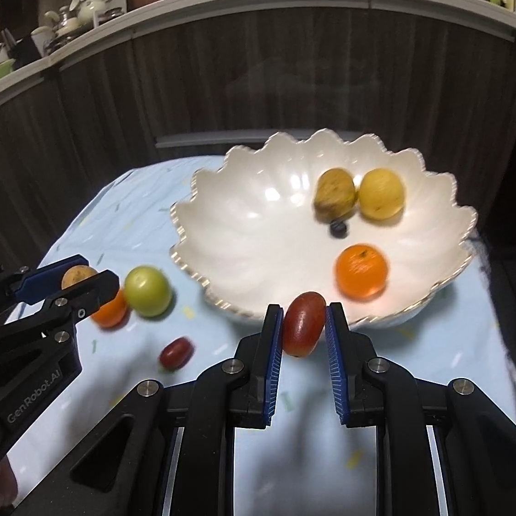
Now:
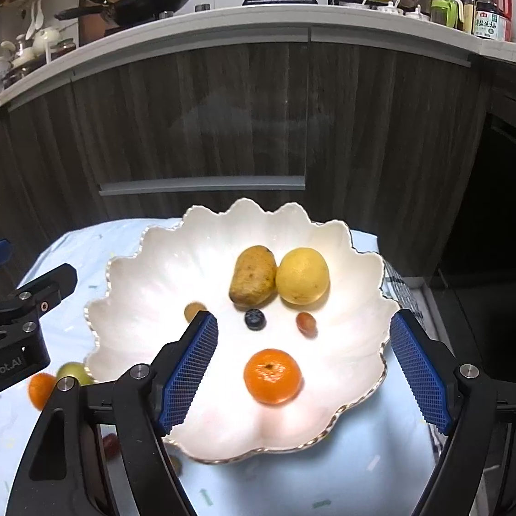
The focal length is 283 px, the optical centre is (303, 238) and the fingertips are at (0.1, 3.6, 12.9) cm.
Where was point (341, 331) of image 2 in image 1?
[418, 240]
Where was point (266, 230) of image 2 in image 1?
[345, 155]
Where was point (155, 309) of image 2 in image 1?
[239, 219]
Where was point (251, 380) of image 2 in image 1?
[343, 270]
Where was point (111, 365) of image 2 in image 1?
[199, 258]
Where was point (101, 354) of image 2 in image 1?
[189, 247]
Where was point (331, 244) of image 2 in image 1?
[406, 168]
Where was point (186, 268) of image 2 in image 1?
[268, 185]
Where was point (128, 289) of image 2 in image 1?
[213, 200]
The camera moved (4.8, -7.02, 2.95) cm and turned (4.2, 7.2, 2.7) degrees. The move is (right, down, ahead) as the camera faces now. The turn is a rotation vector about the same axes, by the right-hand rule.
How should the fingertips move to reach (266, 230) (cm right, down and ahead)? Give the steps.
In image 1: (345, 155)
Lens distortion: small
With the camera's turn undone = (345, 155) rotated by (-4.2, -7.2, -2.7) degrees = (305, 177)
Disparity in y = 177 − 230 = -53 px
Pixels from centre = 177 − 238 = -61 px
Depth = (focal length × move down − pixels from centre × move ahead) / disparity = (283 × (-7.02) − (-61) × 2.95) / (-53) = (-1986.66 − (-179.95)) / (-53) = -1806.71 / (-53) = 34.1 cm
Right of the camera = (x − centre x) × depth / focal length = (266 − 303) × 34.1 / 283 = -4.5 cm
Down from the camera = (y − centre y) × depth / focal length = (230 − 238) × 34.1 / 283 = -1.0 cm
From the fingertips = (right, down, depth) − fingertips = (-4.5, -1.0, 34.1) − (0.1, 3.6, 12.9) = (-4.6, -4.6, 21.2) cm
Between the fingers? no
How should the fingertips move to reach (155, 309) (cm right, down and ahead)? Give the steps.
In image 1: (239, 219)
Lens distortion: too large to triangulate
Depth ≈ 26.9 cm
Right of the camera ≈ -16.0 cm
Down from the camera ≈ 7.7 cm
From the fingertips = (right, down, depth) − fingertips = (-16.0, 7.7, 26.9) − (0.1, 3.6, 12.9) = (-16.1, 4.1, 14.0) cm
Between the fingers? no
